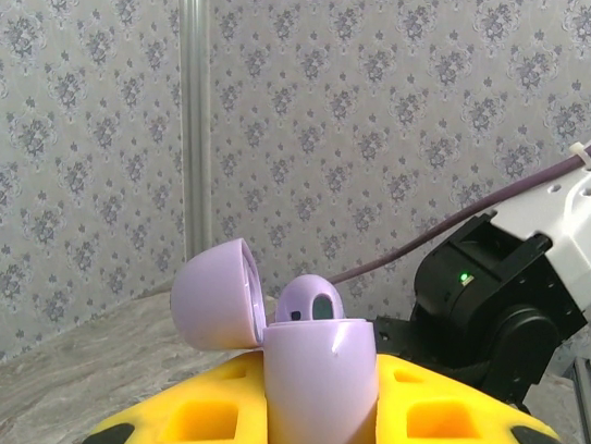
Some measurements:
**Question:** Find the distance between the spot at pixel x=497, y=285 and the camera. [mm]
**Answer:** It's roughly 202 mm from the lens.

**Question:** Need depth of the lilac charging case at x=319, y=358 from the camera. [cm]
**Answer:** 6.5 cm from the camera.

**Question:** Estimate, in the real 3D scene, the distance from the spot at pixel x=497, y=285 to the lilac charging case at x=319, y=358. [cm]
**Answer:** Estimated: 16.7 cm.

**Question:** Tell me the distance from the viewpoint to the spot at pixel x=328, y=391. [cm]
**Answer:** The depth is 6.4 cm.

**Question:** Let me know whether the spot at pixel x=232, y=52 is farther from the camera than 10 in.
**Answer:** yep

